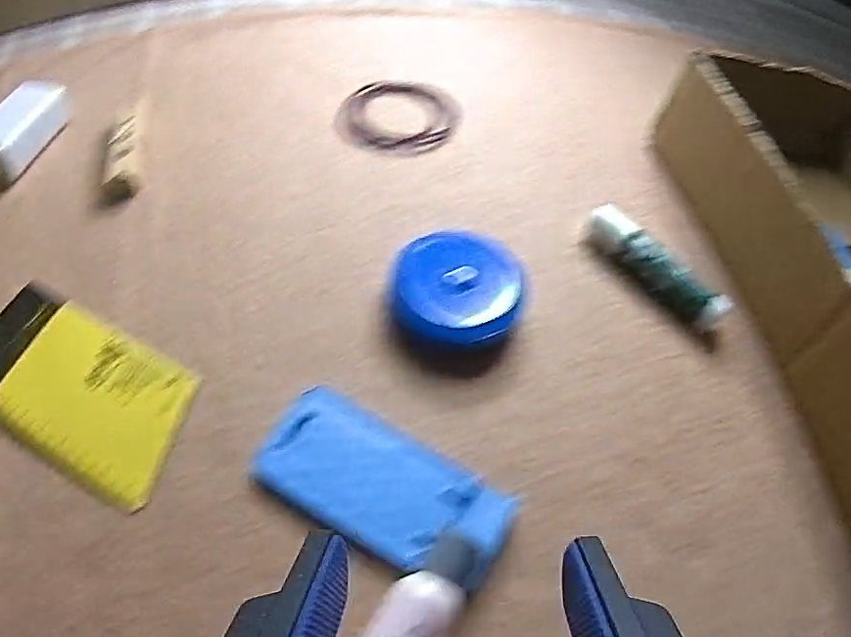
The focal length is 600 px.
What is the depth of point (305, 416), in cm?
19.0
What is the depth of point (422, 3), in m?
0.341
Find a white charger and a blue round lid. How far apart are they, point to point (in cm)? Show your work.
White charger: pixel (19, 129), depth ~ 20.2 cm
Blue round lid: pixel (453, 284), depth ~ 21.4 cm
Difference in the image plane ~ 21.4 cm
Depth difference = 21.4 - 20.2 = 1.2 cm
Straight-line distance = sqrt(difference in the image plane**2 + depth difference**2) = sqrt(21.4**2 + 1.2**2) = 21.4 cm
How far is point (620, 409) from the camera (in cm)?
22.0
